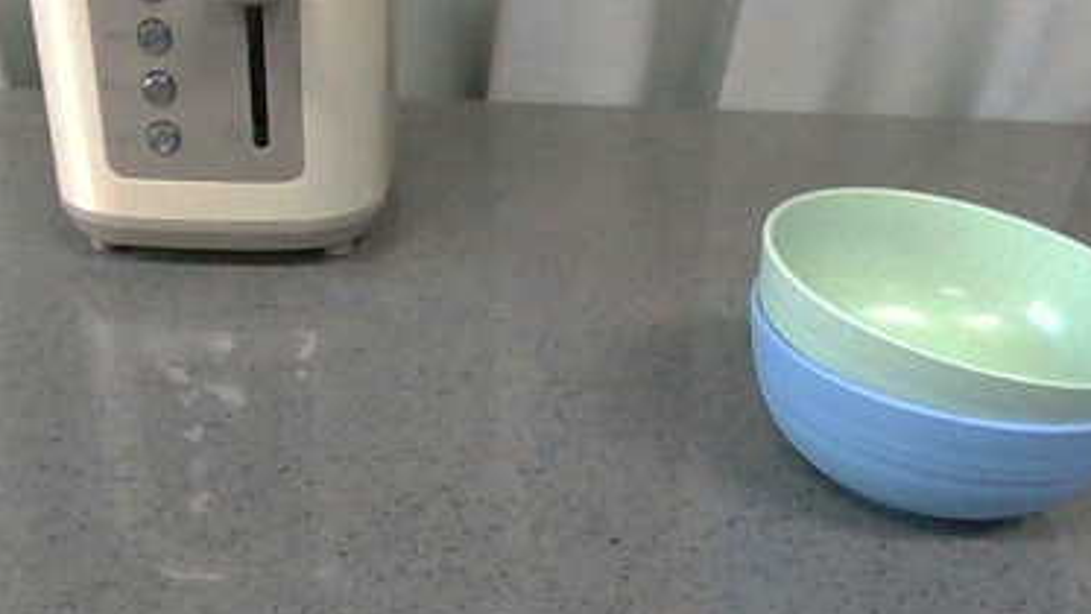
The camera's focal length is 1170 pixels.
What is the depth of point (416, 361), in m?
0.470
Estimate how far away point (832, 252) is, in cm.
43.4
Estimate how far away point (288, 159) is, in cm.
50.3
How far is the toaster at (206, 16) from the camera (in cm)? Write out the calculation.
Physical size: about 14.6 cm
Endpoints: (33, 16), (390, 16)
Size in pixels = 390 - 33 = 357 px
Depth = focal length * physical size / size in pixels = 1170 * 14.6 / 357 = 47.8 cm
